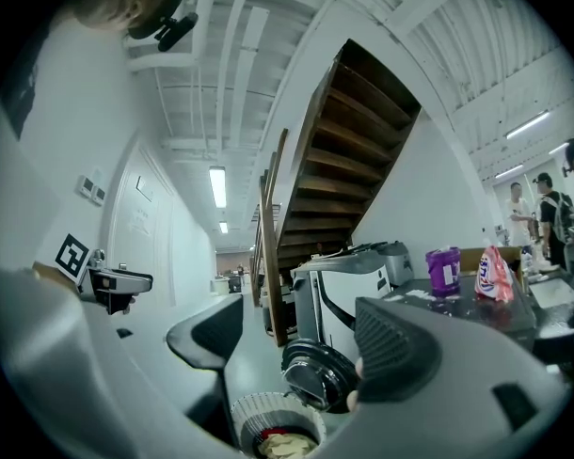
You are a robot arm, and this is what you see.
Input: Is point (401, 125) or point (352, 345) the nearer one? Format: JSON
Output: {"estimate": "point (352, 345)"}
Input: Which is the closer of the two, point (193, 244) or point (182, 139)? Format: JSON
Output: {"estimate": "point (182, 139)"}
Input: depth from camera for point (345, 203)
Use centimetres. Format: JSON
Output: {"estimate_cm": 177}
